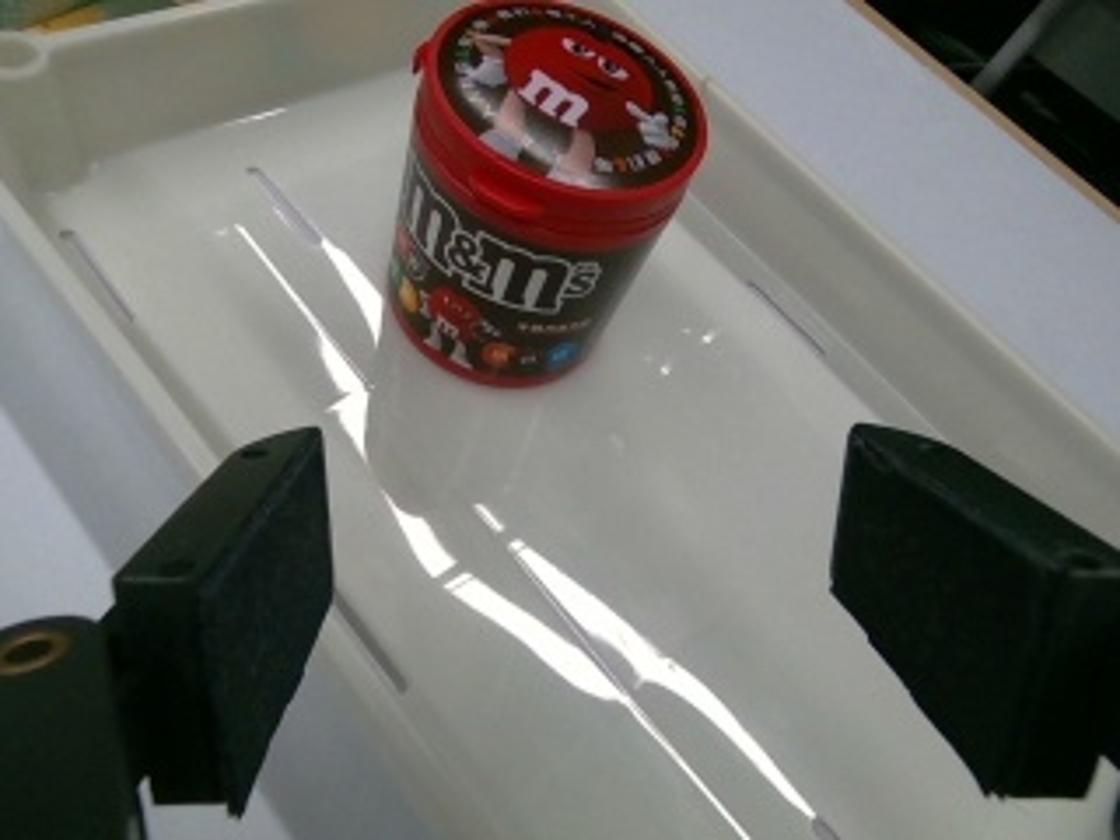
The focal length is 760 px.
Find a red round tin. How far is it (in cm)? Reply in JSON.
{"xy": [558, 138], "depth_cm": 15.4}
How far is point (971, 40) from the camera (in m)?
1.571
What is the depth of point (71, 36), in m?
0.188
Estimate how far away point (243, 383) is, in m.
0.196
